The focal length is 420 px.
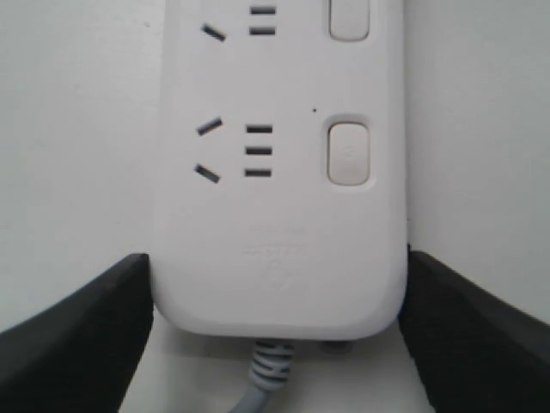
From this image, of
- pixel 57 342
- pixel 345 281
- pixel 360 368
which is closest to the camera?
pixel 57 342

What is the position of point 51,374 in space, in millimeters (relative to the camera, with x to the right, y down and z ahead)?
(-39, 33, 76)

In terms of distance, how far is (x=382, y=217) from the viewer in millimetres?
112

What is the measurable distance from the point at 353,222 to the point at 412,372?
0.196ft

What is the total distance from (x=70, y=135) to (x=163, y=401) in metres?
0.10

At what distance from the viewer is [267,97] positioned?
11.8 cm

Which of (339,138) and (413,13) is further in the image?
(413,13)

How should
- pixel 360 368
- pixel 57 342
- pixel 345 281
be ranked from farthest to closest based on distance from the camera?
pixel 360 368 > pixel 345 281 > pixel 57 342

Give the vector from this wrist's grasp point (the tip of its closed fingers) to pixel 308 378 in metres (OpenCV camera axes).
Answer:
(0.010, 0.029, 0.017)

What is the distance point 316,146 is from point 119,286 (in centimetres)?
6.1

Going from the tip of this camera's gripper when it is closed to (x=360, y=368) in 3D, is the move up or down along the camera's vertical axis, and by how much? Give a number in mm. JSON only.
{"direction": "down", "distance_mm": 26}

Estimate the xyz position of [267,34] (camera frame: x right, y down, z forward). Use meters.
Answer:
(-0.002, -0.043, 0.121)

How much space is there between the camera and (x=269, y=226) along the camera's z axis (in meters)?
0.11

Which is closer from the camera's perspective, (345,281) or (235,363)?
(345,281)

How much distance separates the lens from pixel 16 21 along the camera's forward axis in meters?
0.16

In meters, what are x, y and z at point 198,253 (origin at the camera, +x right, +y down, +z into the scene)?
(-0.020, 0.018, 0.113)

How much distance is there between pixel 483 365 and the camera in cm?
8.3

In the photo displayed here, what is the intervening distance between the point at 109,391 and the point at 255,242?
0.05m

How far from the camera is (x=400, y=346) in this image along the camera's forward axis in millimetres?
137

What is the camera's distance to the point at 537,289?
13.9cm

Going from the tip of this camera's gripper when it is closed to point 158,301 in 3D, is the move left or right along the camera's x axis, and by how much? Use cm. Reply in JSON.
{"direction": "left", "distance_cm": 3.2}

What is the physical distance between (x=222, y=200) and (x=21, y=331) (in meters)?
0.05

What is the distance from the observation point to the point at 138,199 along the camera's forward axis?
147 mm

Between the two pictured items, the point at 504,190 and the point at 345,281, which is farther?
the point at 504,190

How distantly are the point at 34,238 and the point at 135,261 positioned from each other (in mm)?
57

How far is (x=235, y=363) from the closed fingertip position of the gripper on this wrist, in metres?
0.03

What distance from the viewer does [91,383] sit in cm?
8.3
